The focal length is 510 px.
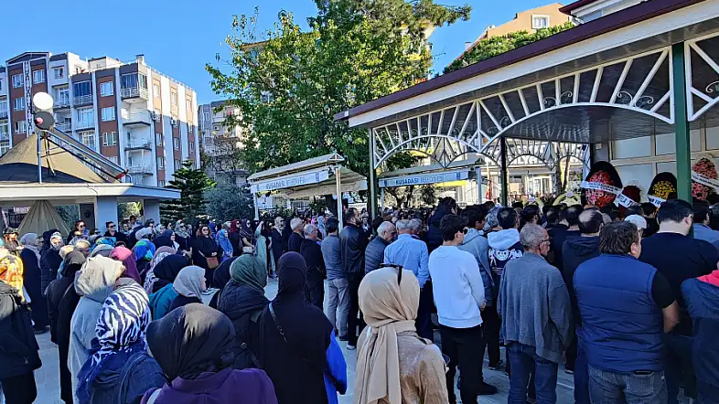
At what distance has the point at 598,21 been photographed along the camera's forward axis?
6438 millimetres

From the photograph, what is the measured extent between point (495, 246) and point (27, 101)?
63.0 m

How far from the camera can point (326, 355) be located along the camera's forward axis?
2959mm

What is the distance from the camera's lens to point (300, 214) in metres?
23.6

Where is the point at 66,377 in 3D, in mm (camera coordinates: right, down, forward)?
(-2864, 1711, 4722)

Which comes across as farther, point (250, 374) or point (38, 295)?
point (38, 295)

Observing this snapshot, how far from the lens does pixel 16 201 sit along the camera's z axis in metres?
13.5

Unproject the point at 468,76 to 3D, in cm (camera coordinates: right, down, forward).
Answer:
(172, -200, 851)

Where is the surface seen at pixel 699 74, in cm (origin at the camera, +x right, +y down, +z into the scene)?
(486, -183, 801)

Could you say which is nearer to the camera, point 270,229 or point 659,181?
point 659,181

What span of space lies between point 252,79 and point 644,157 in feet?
49.9

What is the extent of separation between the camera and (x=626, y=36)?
6211mm

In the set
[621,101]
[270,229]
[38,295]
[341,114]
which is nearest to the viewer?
[38,295]

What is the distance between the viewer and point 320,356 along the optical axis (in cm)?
294

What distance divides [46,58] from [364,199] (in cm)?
4693

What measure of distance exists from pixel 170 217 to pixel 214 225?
1281cm

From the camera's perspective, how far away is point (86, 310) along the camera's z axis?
352 centimetres

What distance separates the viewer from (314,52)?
68.7ft

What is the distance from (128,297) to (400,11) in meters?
27.8

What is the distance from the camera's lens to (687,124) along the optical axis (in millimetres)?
5913

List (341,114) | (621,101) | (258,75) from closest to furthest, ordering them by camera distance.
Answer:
(621,101)
(341,114)
(258,75)

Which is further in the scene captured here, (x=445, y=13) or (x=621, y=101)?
(x=445, y=13)

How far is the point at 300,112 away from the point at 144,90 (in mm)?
38090
